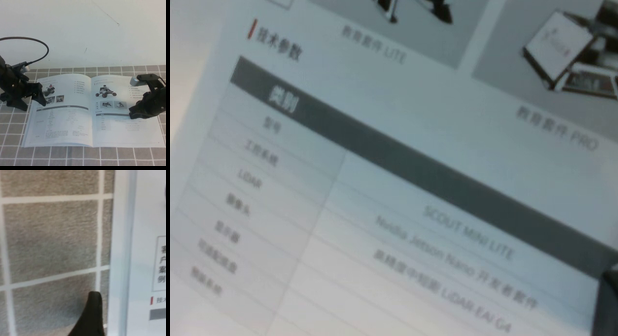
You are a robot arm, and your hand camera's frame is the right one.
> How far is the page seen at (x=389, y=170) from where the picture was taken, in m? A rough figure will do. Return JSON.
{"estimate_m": 0.14}
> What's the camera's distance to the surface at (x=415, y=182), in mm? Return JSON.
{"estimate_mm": 134}
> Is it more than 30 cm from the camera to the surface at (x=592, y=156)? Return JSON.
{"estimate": false}
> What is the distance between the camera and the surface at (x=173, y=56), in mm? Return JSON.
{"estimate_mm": 166}
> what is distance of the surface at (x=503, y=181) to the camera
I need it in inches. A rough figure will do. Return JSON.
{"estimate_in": 5}
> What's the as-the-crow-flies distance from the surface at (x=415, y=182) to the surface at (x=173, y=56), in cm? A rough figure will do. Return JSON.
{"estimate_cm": 8}
